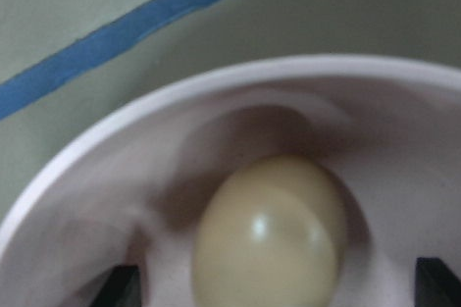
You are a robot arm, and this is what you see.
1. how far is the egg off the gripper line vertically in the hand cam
Roughly 1.0 inches up.
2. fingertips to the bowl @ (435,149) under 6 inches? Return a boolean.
true
